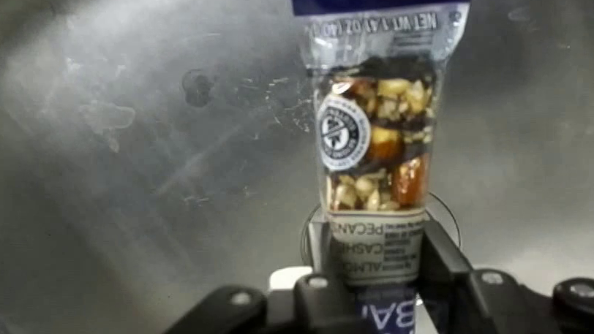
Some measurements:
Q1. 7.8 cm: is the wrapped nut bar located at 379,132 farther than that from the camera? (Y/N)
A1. Y.

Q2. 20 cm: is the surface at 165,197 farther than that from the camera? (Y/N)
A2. Y.

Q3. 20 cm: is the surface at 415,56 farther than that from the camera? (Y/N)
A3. N.

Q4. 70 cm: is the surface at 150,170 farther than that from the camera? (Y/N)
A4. N.

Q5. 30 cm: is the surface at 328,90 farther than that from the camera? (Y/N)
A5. N.

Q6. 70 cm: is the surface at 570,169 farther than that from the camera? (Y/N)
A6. N.

